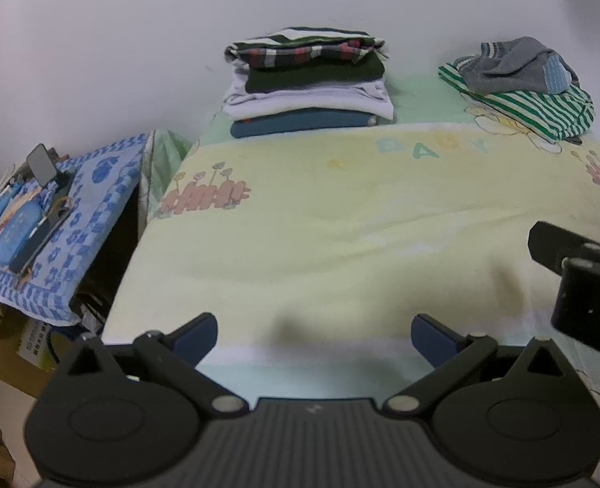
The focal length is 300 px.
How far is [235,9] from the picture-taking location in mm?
446

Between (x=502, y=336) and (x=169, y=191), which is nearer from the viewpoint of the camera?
(x=502, y=336)

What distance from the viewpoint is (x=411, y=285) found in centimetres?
23.4

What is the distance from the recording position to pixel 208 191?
1.195ft

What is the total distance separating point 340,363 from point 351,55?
35.1 centimetres

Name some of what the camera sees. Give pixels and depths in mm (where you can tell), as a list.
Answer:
- phone [41, 164]
- blue flowery cloth [103, 201]: 434 mm
- blue case [17, 228]

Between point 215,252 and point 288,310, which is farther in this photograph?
point 215,252

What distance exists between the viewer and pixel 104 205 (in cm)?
42.8

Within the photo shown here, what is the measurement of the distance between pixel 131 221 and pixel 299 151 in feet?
1.14

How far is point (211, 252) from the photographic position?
295 mm

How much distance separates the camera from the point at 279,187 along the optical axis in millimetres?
344

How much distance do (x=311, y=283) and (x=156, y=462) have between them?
0.707 feet

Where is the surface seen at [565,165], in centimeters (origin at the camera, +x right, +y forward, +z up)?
(39.5, 30.4, 12.0)

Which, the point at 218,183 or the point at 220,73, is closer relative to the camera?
the point at 218,183

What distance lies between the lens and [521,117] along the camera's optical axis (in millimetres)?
376

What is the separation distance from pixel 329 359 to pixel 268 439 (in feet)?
0.54

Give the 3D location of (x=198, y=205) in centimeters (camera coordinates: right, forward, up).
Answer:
(-12.5, 35.0, 4.7)

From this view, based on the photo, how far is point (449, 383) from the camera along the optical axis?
0.06 m
